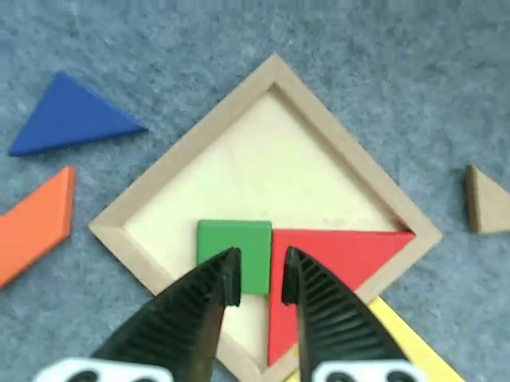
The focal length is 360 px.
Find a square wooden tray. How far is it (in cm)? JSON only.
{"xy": [275, 70], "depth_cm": 16.9}
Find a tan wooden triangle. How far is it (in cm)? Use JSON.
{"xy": [484, 200], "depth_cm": 17.1}
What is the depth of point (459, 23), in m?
0.178
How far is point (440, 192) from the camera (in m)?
0.180
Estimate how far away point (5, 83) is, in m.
0.175
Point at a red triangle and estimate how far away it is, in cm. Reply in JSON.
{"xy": [343, 253], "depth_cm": 17.2}
